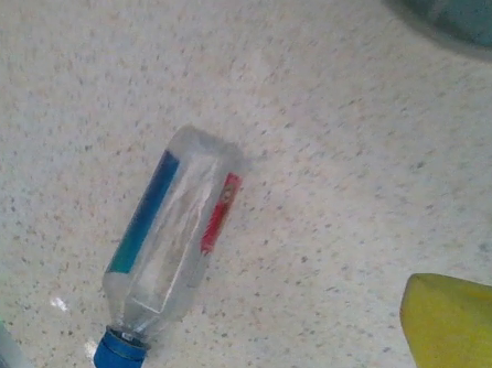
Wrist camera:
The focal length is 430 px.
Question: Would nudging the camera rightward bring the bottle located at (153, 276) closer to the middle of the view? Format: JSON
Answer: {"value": "no"}

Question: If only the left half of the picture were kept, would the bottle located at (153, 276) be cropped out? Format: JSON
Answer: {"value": "no"}

